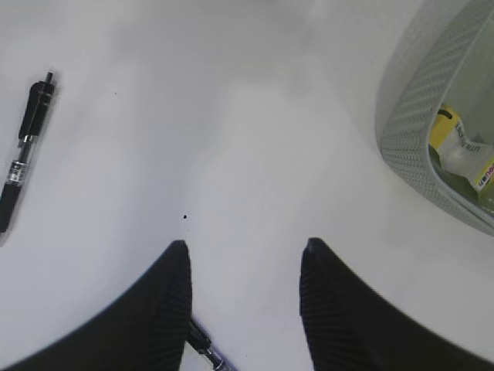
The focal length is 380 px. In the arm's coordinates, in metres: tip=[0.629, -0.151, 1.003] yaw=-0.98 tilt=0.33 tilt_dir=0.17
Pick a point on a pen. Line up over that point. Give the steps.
Pen: pixel (42, 90)
Spot straight below the gripper: (206, 168)
Gap right in the image ≈ -0.127 m
Gap up in the image ≈ 0.064 m
Image right, in the arm's axes = (cos(yaw), sin(yaw)) = (cos(-0.98), sin(-0.98)) = (0.557, -0.830)
Image up, in the arm's axes = (-sin(yaw), cos(yaw)) = (0.830, 0.557)
Move = gap right × image right + gap up × image up = -0.127 × (0.557, -0.830) + 0.064 × (0.830, 0.557) = (-0.018, 0.141) m
New position = tip + move = (0.629, -0.151) + (-0.018, 0.141) = (0.611, -0.010) m
Length of the move = √((-0.018)² + 0.141²) = 0.142 m
Already lined up (within 0.02 m)? 0.142 ≥ 0.02, so no
